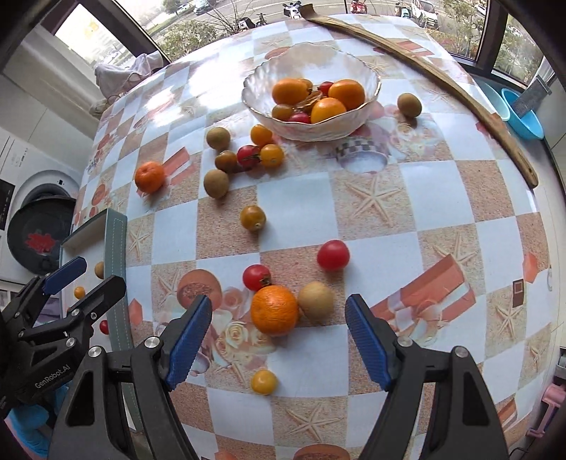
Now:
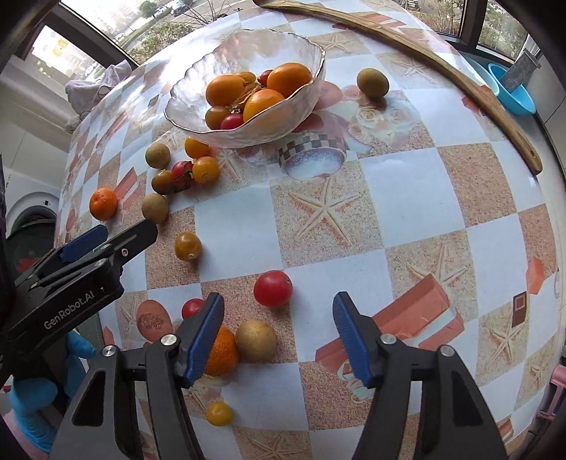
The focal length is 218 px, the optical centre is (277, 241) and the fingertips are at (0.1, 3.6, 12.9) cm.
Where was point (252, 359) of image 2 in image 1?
[308, 320]
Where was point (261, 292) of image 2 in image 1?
[324, 257]
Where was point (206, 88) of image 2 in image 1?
[273, 87]
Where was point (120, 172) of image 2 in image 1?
[168, 151]
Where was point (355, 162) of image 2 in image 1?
[395, 165]
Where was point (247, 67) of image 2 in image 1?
[305, 75]
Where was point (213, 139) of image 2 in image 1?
[287, 130]
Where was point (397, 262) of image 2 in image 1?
[425, 242]
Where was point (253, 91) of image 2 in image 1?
[318, 97]
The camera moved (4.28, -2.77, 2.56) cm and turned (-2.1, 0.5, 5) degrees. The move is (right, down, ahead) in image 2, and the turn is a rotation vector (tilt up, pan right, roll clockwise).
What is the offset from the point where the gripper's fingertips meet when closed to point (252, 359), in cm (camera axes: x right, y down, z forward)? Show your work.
Match in image 1: (308, 320)
Lens distortion: too large to triangulate
Depth by eye: about 11.7 cm
Right of the camera: about -1.5 cm
Down from the camera: about 7.1 cm
Offset = (right, down, depth) - fingertips = (-1.5, 7.1, 11.7) - (0.1, 3.6, 12.9) = (-1.6, 3.5, -1.2) cm
Would the fingertips close on that exact spot? no
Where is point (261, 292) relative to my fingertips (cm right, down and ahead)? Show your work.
Match in image 1: (324, 257)
Lens distortion: small
With the camera's turn undone = (324, 257) rotated by (2.1, -0.5, -5) degrees = (323, 245)
Shift in x = 323 - 261 = 62 px
Pixels from centre = 323 - 277 = 46 px
Depth = (focal length * move right - pixels from centre * move ahead) / shift = (218 * 4.28 - 46 * 2.56) / 62 = (933.04 - 117.76) / 62 = 815.28 / 62 = 13.1 cm
Right of the camera = (x - centre x) * depth / focal length = (261 - 277) * 13.1 / 218 = -1.0 cm
Down from the camera = (y - centre y) * depth / focal length = (292 - 241) * 13.1 / 218 = 3.1 cm
Offset = (right, down, depth) - fingertips = (-1.0, 3.1, 13.1) - (0.1, 3.6, 12.9) = (-1.1, -0.5, 0.2) cm
Would the fingertips close on that exact spot? yes
